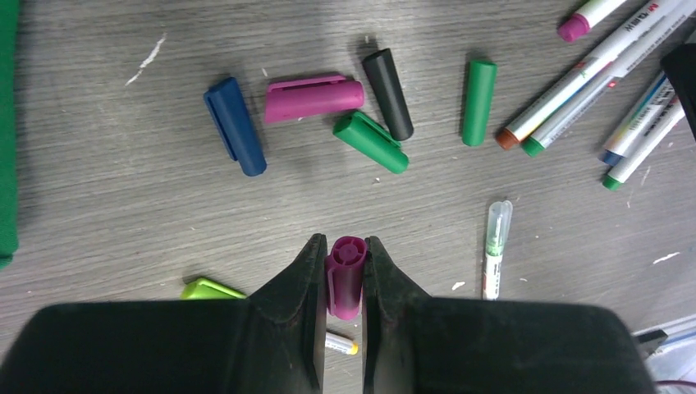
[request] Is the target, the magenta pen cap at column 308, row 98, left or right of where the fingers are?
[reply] left
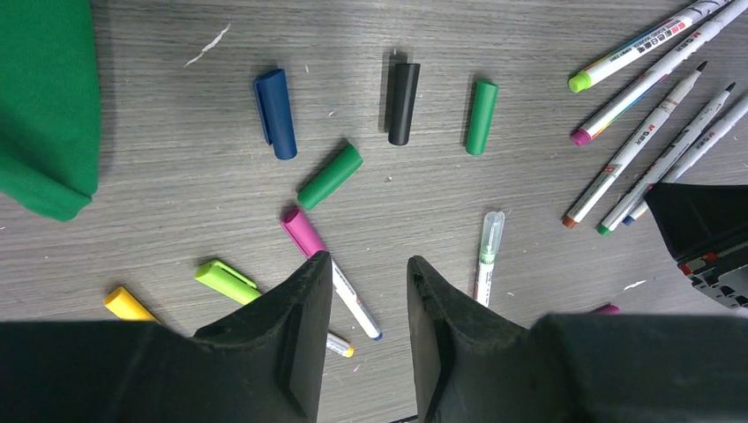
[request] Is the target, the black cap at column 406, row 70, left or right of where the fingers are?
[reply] right
